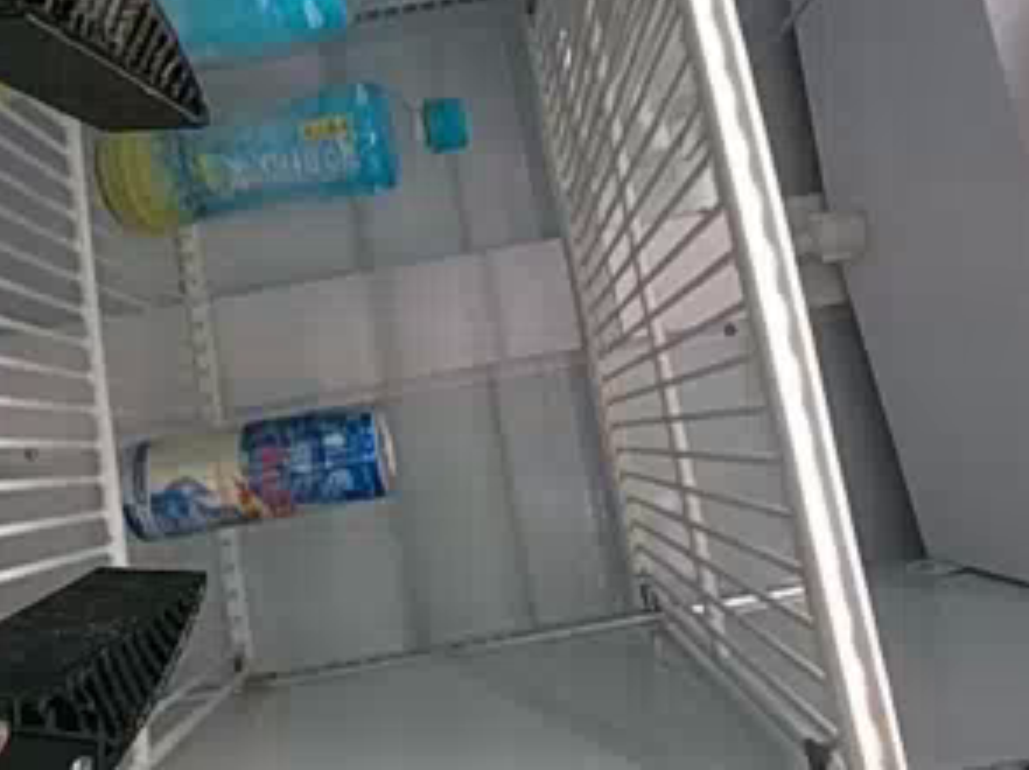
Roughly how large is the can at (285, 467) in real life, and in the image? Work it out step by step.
Physical size ≈ 13.3 cm
Opposite edges: (126, 496), (391, 448)
Size in the image = sqrt((391 - 126)^2 + (496 - 448)^2) = 269 px
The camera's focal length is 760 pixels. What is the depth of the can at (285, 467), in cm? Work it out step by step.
Depth = focal length * physical size / size in the image = 760 * 13.3 / 269 = 37.6 cm
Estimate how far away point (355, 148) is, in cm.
42.2
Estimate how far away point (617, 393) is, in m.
0.54
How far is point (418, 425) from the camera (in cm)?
55.8
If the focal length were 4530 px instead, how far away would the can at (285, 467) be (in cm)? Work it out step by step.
Depth = focal length * physical size / size in the image = 4530 * 13.3 / 269 = 224.0 cm
